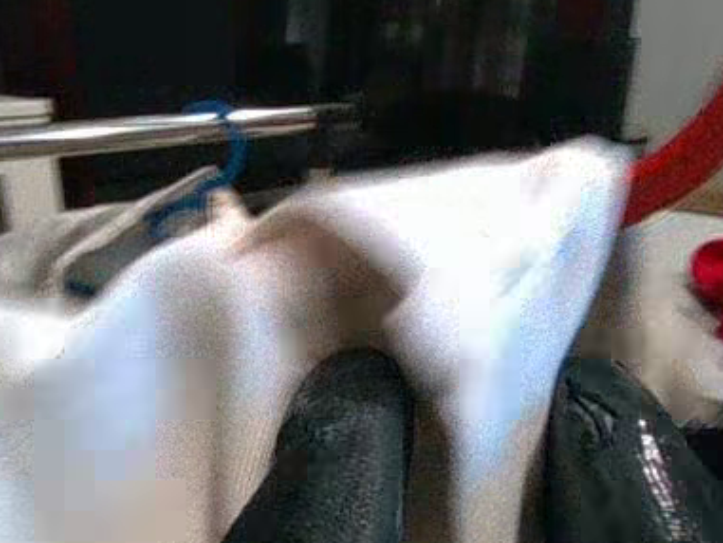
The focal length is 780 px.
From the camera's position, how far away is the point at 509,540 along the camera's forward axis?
0.266ft

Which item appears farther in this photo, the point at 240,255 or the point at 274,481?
the point at 240,255

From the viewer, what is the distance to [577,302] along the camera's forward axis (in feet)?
0.282

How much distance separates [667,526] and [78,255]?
59.0 cm

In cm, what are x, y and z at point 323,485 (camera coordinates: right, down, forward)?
(-0.3, 1.8, 6.4)

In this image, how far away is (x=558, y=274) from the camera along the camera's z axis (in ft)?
0.279

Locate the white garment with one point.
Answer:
(40, 502)

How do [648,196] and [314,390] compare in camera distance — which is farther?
[648,196]

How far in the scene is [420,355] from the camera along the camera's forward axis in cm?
7.7

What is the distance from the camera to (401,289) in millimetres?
82

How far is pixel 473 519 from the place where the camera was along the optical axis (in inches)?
3.10

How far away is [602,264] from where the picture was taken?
9.6 cm

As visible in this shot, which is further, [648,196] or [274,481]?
[648,196]

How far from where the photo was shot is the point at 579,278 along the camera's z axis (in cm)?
8.7

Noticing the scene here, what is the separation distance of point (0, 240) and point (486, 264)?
613 millimetres

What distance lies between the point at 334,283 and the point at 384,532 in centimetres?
3.4

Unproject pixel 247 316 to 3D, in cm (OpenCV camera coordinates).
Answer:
(-1.3, 0.6, 9.2)

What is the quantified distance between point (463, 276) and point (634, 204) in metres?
0.037
